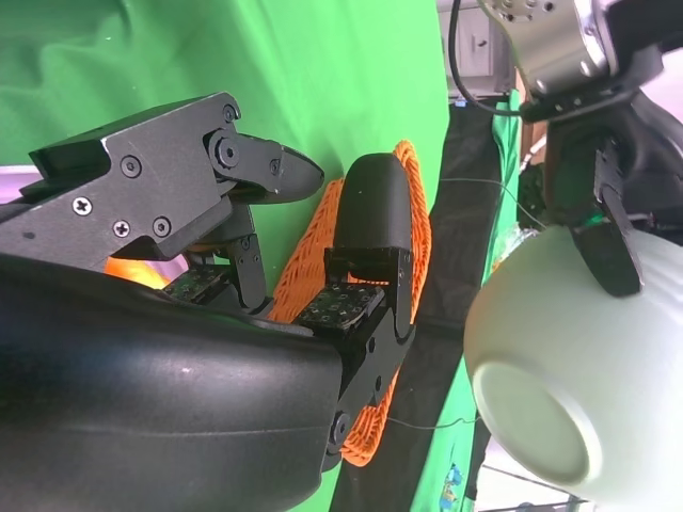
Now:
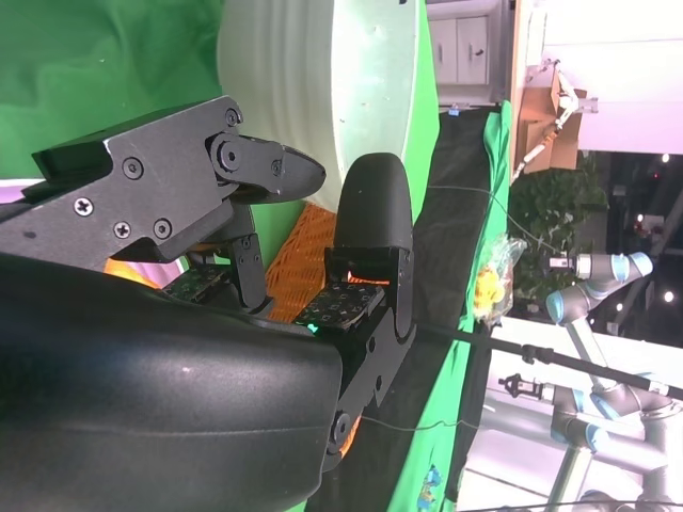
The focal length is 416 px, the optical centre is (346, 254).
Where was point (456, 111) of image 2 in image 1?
[462, 102]
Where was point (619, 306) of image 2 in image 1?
hidden
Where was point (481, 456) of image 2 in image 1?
[499, 452]
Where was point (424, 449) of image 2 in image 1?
[444, 448]
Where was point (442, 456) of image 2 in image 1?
[462, 453]
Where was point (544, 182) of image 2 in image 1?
[550, 174]
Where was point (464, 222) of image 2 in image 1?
[476, 214]
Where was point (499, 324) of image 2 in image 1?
hidden
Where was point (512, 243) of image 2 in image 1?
[527, 234]
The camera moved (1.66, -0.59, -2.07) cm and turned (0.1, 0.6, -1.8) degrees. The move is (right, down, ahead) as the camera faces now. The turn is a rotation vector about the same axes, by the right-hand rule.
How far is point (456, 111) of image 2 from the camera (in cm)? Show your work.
Same point in image 1: (462, 102)
Lens distortion: small
With the camera's turn undone = (462, 102) rotated by (-0.1, -0.6, 1.8) degrees = (462, 107)
Parallax in x = 462 - 456 = 6 px, too small to triangulate
Depth: about 131.4 cm
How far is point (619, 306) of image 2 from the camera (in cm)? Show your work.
Same point in image 1: hidden, so can't triangulate
Depth: about 513.2 cm
